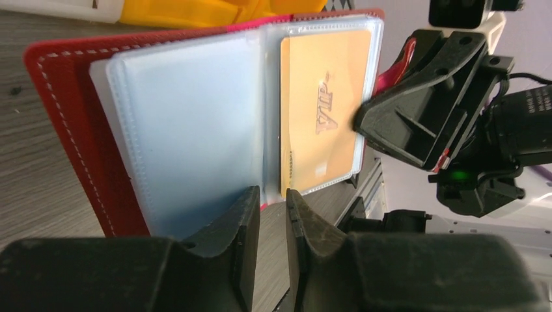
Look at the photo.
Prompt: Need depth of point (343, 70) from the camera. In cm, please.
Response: approximately 13.9 centimeters

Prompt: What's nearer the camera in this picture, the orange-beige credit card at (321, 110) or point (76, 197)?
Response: the orange-beige credit card at (321, 110)

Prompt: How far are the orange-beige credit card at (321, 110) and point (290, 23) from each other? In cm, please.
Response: approximately 4.5 centimeters

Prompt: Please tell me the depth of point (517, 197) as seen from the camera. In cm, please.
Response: approximately 28.9 centimeters

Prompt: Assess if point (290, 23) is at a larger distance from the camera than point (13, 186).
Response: no

